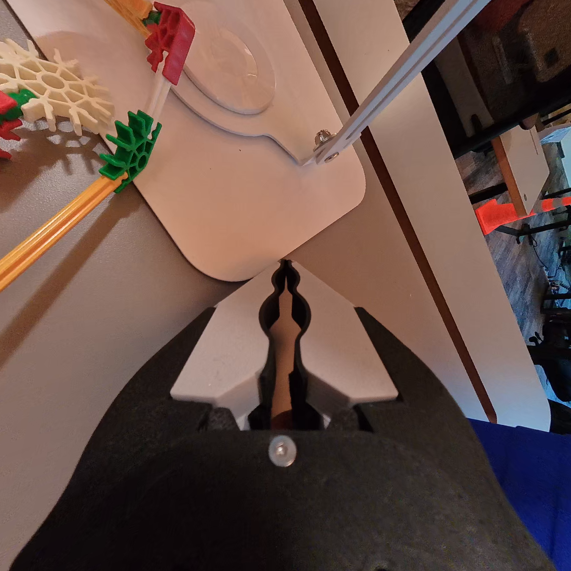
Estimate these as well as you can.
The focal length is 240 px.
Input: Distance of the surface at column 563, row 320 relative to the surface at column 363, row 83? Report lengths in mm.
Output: about 2787 millimeters
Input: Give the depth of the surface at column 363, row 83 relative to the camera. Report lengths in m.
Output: about 0.229 meters
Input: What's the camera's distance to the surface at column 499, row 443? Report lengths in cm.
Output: about 18.6 centimeters
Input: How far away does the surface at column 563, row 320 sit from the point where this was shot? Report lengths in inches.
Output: about 75.8 inches
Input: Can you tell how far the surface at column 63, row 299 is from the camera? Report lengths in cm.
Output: about 9.8 centimeters
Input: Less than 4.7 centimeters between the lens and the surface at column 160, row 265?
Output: no
